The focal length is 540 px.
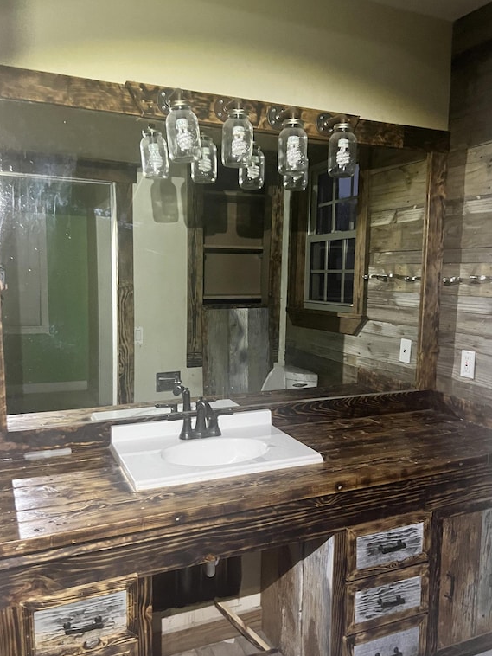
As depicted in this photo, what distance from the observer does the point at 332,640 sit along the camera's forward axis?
1586 mm

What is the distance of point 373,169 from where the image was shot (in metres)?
2.12

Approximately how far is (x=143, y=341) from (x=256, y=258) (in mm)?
516

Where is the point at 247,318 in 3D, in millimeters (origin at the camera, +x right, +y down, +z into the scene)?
(7, -33, 1980)

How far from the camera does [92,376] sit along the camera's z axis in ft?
5.71

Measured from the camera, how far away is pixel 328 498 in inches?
59.2

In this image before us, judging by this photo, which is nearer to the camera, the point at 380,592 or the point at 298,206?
the point at 380,592

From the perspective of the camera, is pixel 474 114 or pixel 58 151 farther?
pixel 474 114

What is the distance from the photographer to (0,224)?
158 centimetres

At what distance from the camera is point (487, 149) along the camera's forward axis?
6.59 ft

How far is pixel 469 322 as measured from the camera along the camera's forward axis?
6.84 feet

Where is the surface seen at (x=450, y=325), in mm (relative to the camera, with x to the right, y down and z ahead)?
(836, -9, 2174)

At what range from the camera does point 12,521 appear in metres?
1.23

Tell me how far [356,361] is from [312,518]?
839 mm

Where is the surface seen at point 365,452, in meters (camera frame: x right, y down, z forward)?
(0.38, 0.40, 1.70)

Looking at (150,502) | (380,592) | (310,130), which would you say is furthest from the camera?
(310,130)

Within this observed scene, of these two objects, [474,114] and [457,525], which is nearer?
[457,525]

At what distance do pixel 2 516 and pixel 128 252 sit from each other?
34.7 inches

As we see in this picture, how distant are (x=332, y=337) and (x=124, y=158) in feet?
3.36

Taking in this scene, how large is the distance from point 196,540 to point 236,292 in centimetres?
90

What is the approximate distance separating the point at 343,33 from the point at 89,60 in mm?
921

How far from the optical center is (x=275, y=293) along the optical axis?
79.1 inches

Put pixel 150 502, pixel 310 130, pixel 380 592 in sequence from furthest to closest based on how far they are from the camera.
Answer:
1. pixel 310 130
2. pixel 380 592
3. pixel 150 502
